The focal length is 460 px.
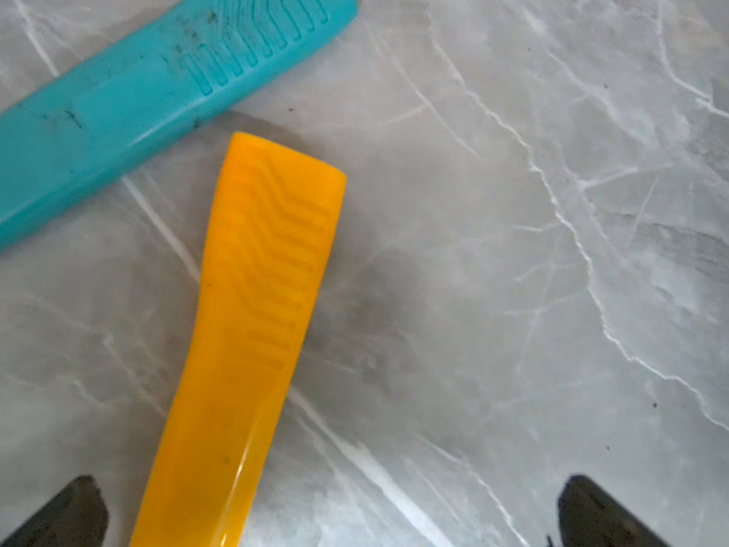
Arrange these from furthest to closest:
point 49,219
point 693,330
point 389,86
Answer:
1. point 693,330
2. point 389,86
3. point 49,219

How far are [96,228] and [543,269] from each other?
0.143m

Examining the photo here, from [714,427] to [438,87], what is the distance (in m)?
0.158

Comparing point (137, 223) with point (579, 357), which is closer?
point (137, 223)

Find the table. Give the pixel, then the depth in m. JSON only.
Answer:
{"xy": [600, 192], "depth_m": 0.178}

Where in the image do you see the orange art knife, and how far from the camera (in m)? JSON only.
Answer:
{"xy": [243, 336], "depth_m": 0.117}

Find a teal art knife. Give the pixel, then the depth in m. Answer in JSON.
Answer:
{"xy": [100, 121], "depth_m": 0.110}

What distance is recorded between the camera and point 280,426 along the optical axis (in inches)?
5.24

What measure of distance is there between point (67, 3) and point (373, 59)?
0.092m

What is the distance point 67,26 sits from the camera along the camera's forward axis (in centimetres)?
11.9

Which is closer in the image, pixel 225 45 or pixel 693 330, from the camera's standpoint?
pixel 225 45

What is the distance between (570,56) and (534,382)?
114 mm

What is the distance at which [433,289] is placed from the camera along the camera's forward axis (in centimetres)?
15.2

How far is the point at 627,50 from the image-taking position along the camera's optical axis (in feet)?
0.614

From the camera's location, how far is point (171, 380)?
0.409 feet

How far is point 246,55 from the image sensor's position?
0.400 ft

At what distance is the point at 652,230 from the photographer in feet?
0.607

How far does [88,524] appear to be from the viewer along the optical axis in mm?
89

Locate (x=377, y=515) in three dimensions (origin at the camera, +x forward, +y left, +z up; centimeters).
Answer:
(14.1, -0.3, -6.6)

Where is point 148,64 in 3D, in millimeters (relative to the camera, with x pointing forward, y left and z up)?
(113, 57, 51)
